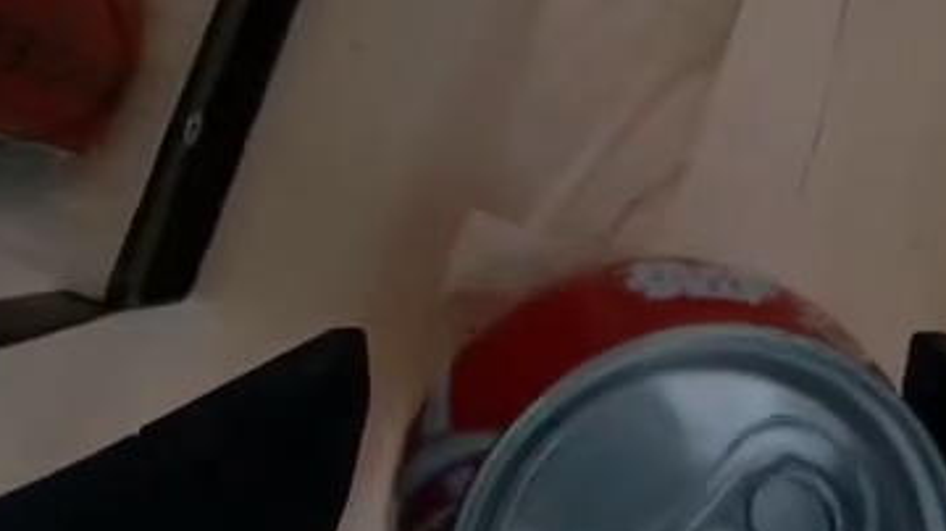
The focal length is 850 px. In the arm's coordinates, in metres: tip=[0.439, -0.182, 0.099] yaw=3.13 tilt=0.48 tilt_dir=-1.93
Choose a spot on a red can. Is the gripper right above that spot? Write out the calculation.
Red can: at (705, 508)
Spot straight below the gripper: (645, 374)
Error right in the image ≈ 0.001 m
Error up in the image ≈ -0.013 m
Image right, in the arm's axes = (cos(yaw), sin(yaw)) = (cos(3.13), sin(3.13)) = (-1.000, 0.012)
Image up, in the arm's axes = (-sin(yaw), cos(yaw)) = (-0.012, -1.000)
Move = error right * image right + error up * image up = 0.001 * (-1.000, 0.012) + (-0.013) * (-0.012, -1.000) = (-0.001, 0.013) m
Target = tip + move = (0.439, -0.182) + (-0.001, 0.013) = (0.438, -0.169) m
Length of the move = sqrt((-0.001)^2 + 0.013^2) = 0.013 m
Lined up (within 0.02 m)? 0.013 < 0.02, so yes
